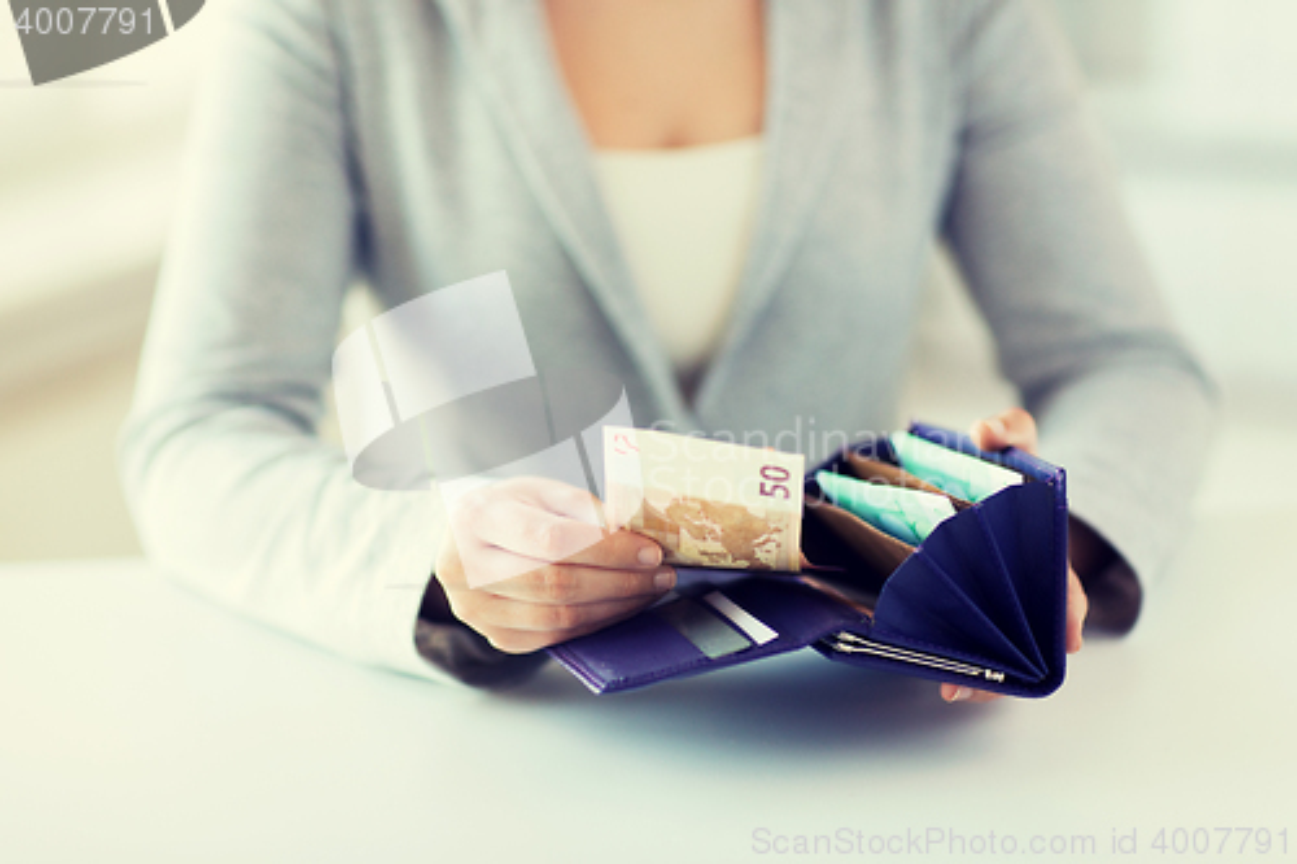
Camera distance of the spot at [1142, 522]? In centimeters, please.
Its depth is about 71.5 centimeters.
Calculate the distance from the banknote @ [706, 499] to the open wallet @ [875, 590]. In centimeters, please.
Estimated: 9.6 centimeters.
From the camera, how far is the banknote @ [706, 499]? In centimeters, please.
About 56.1 centimeters from the camera.
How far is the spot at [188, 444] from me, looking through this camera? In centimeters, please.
The spot at [188, 444] sits about 75.2 centimeters away.
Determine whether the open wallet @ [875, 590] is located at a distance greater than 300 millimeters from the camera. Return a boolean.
true
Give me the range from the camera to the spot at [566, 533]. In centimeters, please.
Close to 56.6 centimeters.
